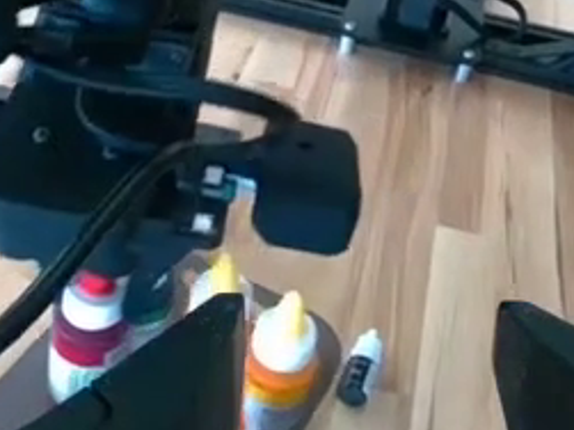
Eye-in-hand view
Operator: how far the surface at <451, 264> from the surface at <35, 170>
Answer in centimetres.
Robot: 34.5 centimeters
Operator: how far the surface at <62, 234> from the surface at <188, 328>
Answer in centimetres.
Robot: 13.3 centimeters
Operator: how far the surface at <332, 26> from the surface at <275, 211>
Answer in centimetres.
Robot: 44.3 centimeters
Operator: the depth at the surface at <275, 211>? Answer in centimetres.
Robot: 26.7 centimeters
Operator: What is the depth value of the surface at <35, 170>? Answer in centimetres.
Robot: 21.4 centimeters
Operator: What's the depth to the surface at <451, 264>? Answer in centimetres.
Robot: 50.3 centimeters
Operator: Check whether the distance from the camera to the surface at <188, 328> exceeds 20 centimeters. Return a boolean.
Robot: false
